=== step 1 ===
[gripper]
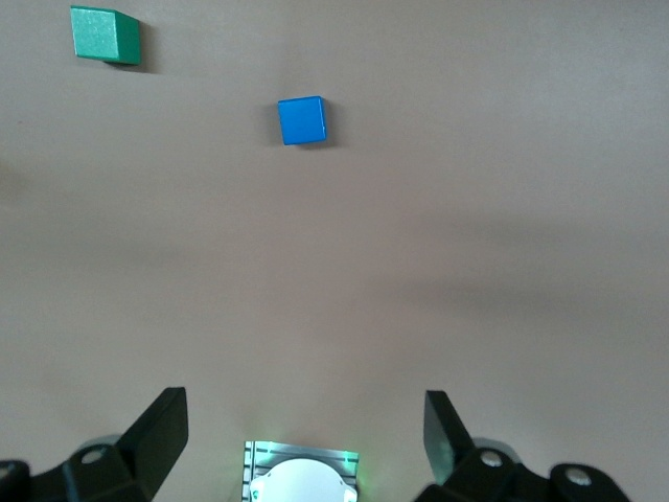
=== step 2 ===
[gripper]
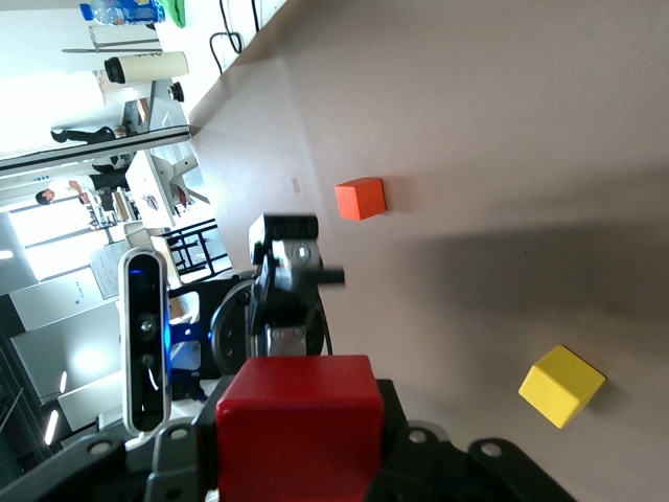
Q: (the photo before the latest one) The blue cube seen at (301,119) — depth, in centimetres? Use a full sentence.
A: The blue cube seen at (301,119) sits 46.2 cm from the camera.
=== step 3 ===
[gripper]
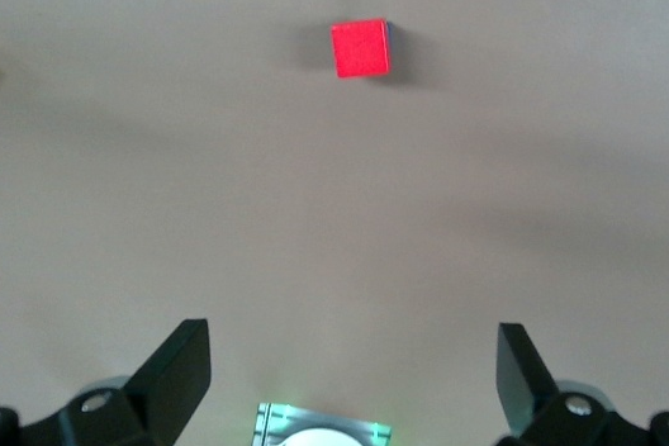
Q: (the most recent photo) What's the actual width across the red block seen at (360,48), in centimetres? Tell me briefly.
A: The red block seen at (360,48) is roughly 5.3 cm across.
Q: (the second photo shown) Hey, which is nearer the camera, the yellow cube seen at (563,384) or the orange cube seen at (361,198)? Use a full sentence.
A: Measured from the camera, the closer of the yellow cube seen at (563,384) and the orange cube seen at (361,198) is the yellow cube.
